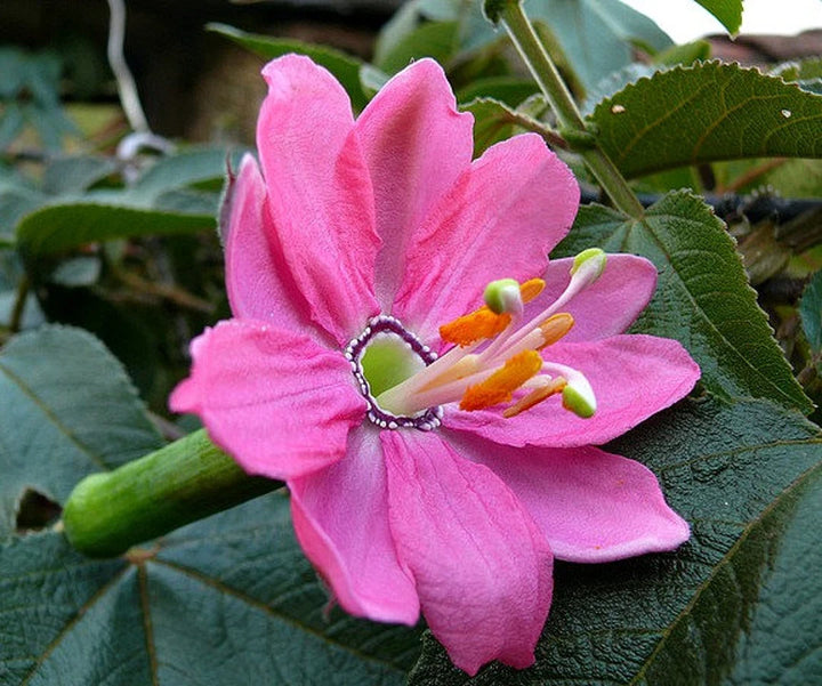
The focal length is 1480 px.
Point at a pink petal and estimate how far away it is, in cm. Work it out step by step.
Position in the image: (319, 192)
Opposite edges: (291, 55), (348, 338)
Apparent size = √((348 − 291)² + (338 − 55)²) = 289 px
Physical size ≈ 4.3 cm
Distance from the camera = focal length × physical size ÷ apparent size = 1480 × 4.3 ÷ 289 = 22.0 cm
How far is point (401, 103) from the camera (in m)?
0.227
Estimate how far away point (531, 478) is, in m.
0.225
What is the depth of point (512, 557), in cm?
20.9
